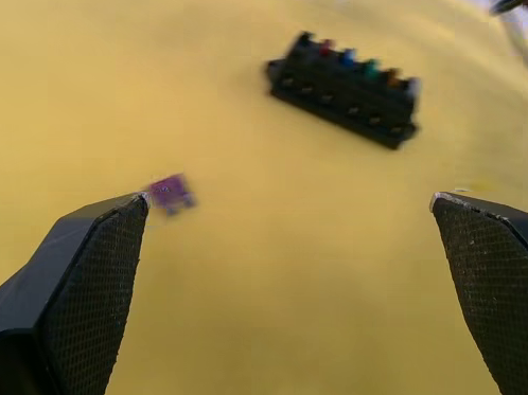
1. Am I right that the purple fuse near (170,193) is wider than 4 centimeters? Return a boolean.
False
